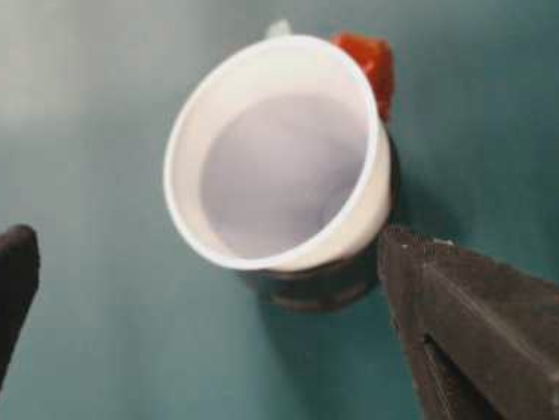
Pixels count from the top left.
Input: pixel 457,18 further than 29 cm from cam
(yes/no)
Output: Yes.
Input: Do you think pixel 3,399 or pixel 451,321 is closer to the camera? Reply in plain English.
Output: That would be pixel 451,321.
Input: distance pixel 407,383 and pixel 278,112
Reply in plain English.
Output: 11.6 cm or so.
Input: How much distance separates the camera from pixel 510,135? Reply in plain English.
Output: That's 39.2 cm.
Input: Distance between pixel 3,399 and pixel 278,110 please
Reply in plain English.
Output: Around 16.7 cm, point to point.
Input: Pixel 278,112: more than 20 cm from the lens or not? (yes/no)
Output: Yes.
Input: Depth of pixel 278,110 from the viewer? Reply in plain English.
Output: About 34.5 cm.
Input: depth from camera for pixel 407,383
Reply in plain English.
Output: The depth is 36.0 cm.
